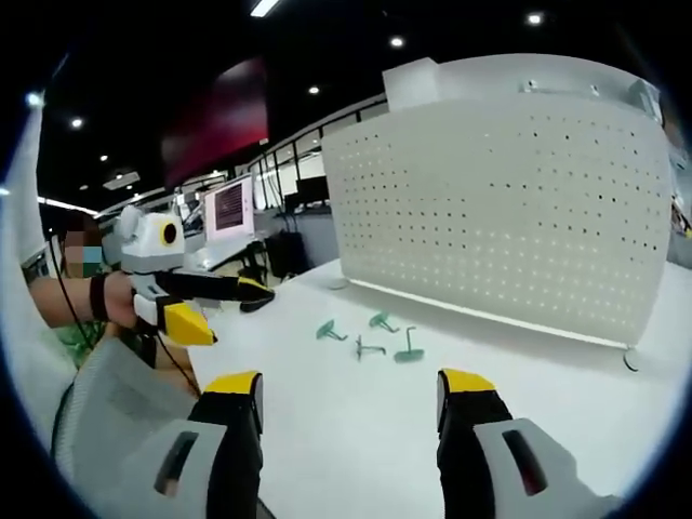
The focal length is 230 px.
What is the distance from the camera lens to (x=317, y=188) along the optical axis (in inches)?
114.73

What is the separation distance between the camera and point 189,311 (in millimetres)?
134

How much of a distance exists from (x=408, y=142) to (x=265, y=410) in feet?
1.534

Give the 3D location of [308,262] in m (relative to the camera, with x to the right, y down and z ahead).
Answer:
(-0.491, -0.062, 2.735)

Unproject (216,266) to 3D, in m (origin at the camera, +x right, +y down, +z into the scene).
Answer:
(-0.392, -0.002, 0.597)

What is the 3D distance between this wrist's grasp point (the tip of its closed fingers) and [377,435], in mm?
147

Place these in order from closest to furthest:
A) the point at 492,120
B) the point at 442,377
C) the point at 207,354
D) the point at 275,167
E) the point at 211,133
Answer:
the point at 442,377
the point at 492,120
the point at 207,354
the point at 211,133
the point at 275,167

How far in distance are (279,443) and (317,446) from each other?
4.5cm

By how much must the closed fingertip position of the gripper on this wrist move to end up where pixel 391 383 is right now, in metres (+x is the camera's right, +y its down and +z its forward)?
(0.044, 0.097, 0.142)

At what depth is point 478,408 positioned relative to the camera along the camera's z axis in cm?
6.0

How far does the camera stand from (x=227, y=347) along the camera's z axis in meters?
0.380

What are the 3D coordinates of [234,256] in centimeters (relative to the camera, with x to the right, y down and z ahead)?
(-36.7, -3.4, 66.4)

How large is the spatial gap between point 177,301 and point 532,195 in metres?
0.423

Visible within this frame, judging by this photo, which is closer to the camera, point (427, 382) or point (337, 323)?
point (427, 382)

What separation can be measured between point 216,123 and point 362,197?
23.48 inches

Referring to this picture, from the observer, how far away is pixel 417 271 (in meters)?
0.434

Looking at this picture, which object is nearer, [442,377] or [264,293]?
[442,377]

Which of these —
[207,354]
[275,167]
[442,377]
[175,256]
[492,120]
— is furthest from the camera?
[275,167]

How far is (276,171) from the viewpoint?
513.8cm

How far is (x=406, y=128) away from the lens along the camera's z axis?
1.102 ft

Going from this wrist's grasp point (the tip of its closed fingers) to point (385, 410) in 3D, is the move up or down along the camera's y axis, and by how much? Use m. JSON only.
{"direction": "down", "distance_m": 0.113}

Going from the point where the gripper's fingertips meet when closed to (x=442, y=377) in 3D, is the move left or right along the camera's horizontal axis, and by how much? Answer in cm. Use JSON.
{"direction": "right", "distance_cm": 3.1}

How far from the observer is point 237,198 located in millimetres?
756

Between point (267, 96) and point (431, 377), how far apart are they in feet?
2.562

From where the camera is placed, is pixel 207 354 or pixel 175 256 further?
pixel 207 354

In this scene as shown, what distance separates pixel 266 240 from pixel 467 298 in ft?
9.183

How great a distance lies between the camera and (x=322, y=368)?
12.42 inches
